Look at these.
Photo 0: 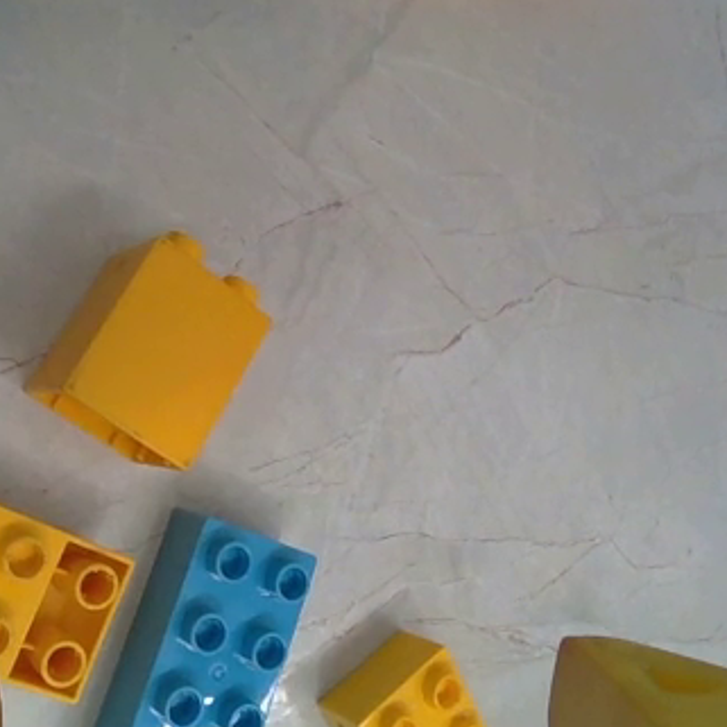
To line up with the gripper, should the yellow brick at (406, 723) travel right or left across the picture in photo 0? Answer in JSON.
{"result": "left"}

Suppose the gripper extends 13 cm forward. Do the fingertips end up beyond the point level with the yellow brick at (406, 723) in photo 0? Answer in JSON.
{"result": true}

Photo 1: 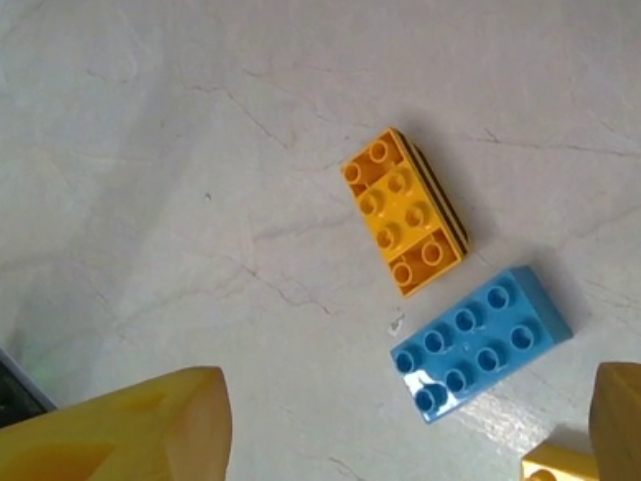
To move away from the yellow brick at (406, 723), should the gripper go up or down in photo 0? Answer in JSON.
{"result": "up"}

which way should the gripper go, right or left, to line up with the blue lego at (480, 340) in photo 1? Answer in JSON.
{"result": "right"}

